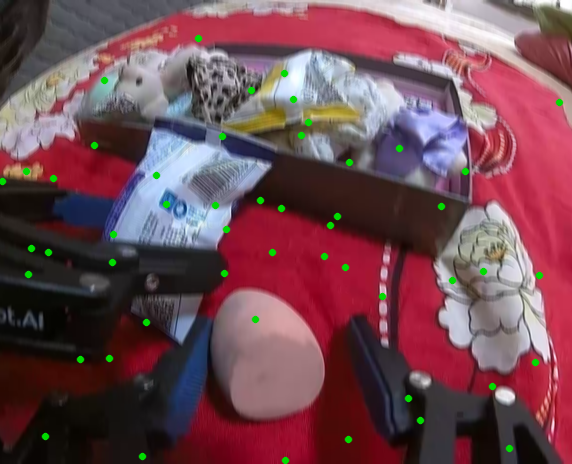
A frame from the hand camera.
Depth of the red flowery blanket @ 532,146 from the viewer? Somewhere near 0.230 m.
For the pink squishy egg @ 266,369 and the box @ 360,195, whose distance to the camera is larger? The box is more distant.
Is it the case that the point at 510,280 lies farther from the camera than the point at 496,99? No
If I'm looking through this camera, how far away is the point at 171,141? Estimated at 0.152 m.
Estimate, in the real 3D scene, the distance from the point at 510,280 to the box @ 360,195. Just about 0.087 m.
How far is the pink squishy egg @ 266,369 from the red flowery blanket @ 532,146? Just about 0.330 m.
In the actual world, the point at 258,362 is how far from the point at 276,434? Best guess: 0.034 m.
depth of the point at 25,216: 0.108 m, roughly.
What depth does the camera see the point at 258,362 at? I'd say 0.094 m.
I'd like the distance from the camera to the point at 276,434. Its depth is about 0.097 m.
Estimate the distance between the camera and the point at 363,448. 0.091 m or so.
